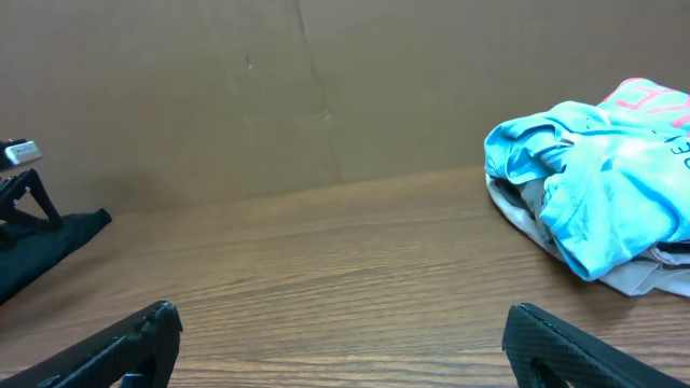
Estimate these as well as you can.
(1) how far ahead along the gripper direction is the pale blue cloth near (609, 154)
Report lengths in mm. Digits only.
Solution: 212
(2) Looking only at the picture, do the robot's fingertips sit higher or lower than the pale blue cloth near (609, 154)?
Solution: lower
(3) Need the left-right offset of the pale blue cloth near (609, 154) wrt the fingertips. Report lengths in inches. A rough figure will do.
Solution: right by 9
